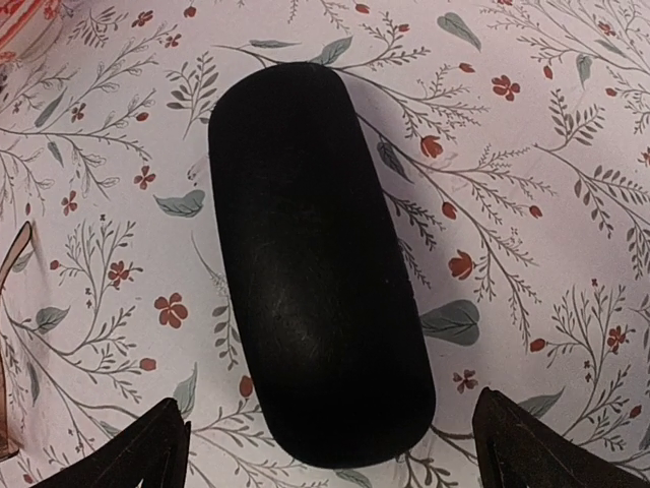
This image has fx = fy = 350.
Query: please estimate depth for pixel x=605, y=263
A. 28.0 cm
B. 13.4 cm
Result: B
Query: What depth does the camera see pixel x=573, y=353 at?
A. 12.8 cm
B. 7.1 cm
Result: A
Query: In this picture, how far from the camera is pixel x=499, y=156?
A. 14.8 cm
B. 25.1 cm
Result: A
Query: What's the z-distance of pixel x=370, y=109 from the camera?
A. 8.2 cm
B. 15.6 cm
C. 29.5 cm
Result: B
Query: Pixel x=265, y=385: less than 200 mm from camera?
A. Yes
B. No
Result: A
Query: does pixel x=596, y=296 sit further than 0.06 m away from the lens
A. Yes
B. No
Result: A
